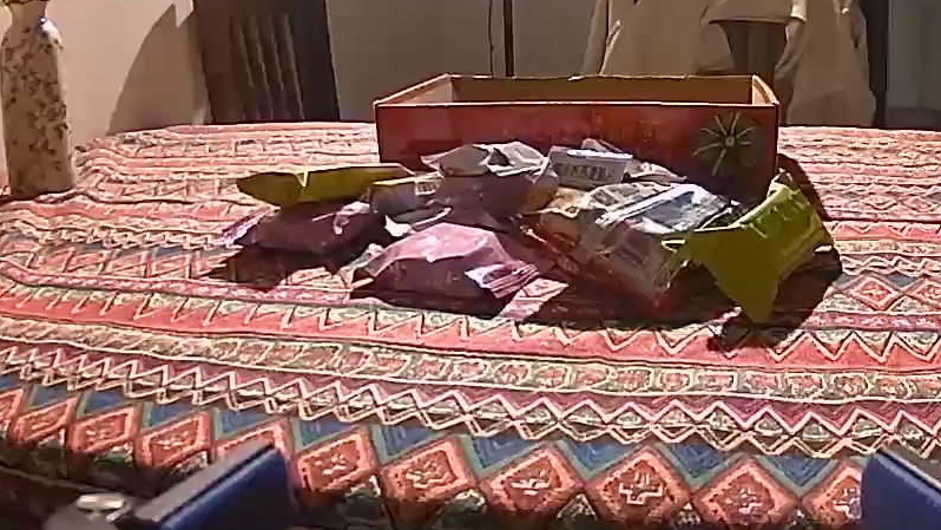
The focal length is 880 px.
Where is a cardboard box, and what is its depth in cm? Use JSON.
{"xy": [710, 130], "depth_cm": 67.3}
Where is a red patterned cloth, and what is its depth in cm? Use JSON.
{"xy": [579, 492], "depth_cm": 27.9}
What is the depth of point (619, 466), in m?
0.293
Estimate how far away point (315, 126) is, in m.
1.048
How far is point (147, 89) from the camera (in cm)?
108.2
